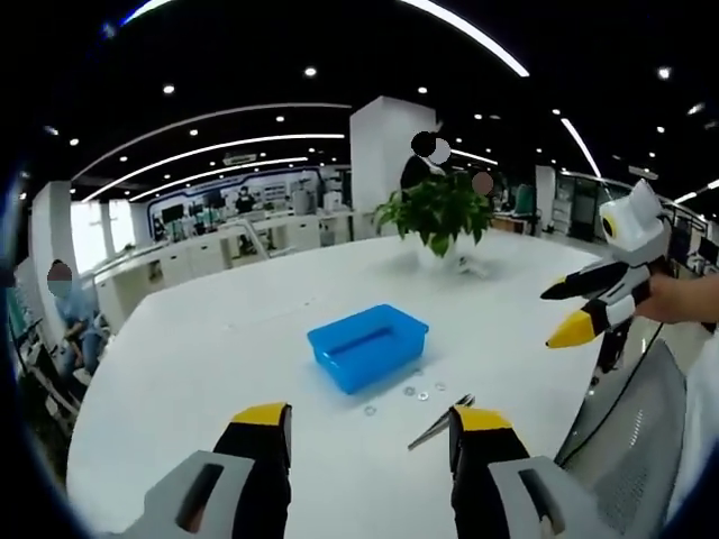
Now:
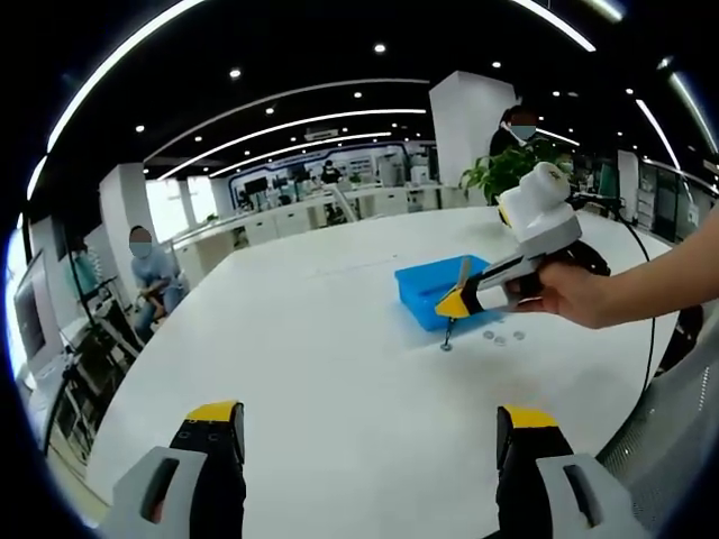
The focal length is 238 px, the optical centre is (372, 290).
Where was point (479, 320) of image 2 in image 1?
[398, 375]
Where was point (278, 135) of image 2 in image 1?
[198, 158]
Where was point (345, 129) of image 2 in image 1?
[263, 154]
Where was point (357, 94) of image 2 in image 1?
[280, 119]
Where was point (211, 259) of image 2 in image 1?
[129, 297]
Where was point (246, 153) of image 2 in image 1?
[166, 177]
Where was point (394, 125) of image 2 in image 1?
[312, 150]
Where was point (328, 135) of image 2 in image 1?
[246, 159]
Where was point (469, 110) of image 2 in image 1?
[387, 136]
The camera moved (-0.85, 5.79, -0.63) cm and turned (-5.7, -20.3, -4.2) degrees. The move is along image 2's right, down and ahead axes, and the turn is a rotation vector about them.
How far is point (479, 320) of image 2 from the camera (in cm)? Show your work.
Same point in image 1: (398, 375)
Lens distortion: too large to triangulate
Depth by eye ≈ 33.4 cm
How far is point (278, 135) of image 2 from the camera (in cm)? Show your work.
Same point in image 1: (198, 158)
Lens distortion: too large to triangulate
Depth by eye ≈ 424.8 cm
